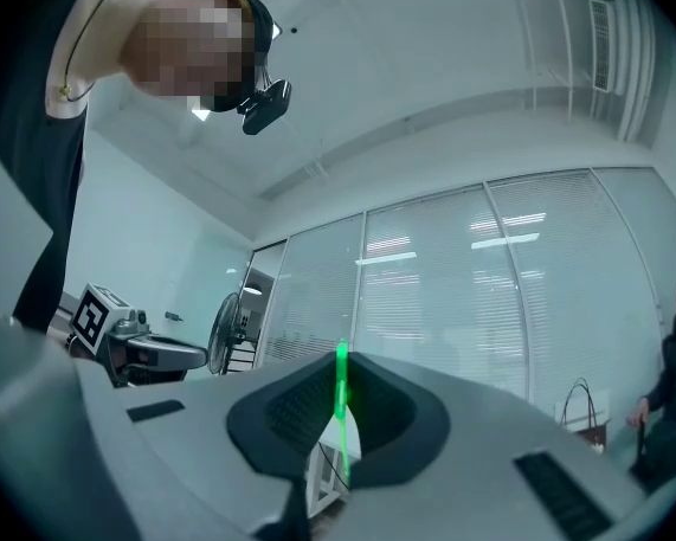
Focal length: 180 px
- In terms of depth, which comes first from the camera: point (457, 295) or point (304, 337)?
A. point (304, 337)
B. point (457, 295)
- B. point (457, 295)
- Please determine how far apart point (261, 181) and point (304, 337) are.
A. 2.7ft
B. 4.7ft
C. 8.5ft
D. 15.1ft
- C. 8.5ft
- Tell me the distance from the viewpoint to point (471, 355).
A. 2.6ft
B. 5.0ft
- A. 2.6ft
- What is the depth value of point (256, 218)?
A. 14.8ft
B. 9.5ft
- B. 9.5ft
- Which is the more distant of point (261, 181) and point (315, 220)?
A. point (315, 220)
B. point (261, 181)
- B. point (261, 181)
- How far off is point (465, 313) from point (315, 220)?
A. 3.5ft
B. 5.8ft
- B. 5.8ft
